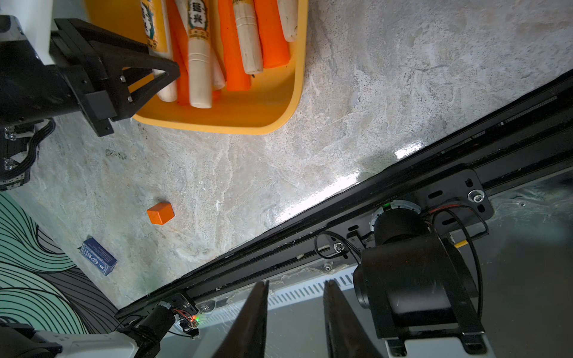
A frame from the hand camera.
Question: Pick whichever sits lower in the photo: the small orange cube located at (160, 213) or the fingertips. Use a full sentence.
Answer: The fingertips are lower in the photo.

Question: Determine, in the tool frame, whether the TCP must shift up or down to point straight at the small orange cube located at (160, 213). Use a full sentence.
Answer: In the gripper's own frame, pointing straight at the small orange cube located at (160, 213) requires the gripper to move down.

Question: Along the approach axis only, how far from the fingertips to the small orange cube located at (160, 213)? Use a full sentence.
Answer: Along the gripper's pointing direction, the small orange cube located at (160, 213) lies ahead of the fingertips by 24.4 cm.

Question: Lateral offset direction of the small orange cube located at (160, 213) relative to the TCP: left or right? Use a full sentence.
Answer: With the gripper as reference, the small orange cube located at (160, 213) sits to the left.

